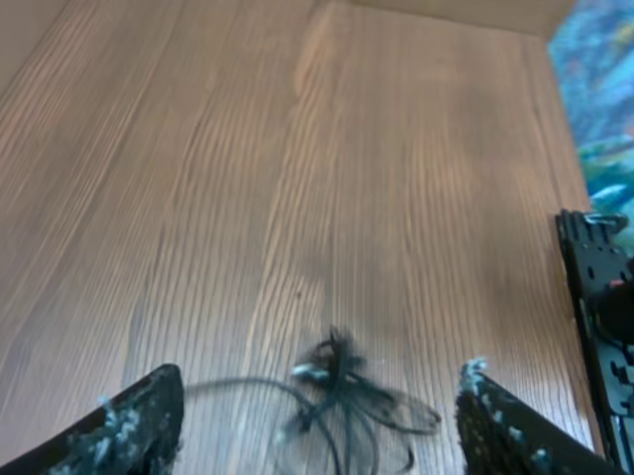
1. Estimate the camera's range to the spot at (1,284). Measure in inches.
Looks like 17.7 in.
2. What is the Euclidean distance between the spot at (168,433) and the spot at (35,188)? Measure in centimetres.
About 52.9 cm apart.
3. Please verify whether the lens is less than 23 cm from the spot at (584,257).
no
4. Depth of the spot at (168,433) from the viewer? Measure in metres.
0.087 m or so.
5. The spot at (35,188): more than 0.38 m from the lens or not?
yes
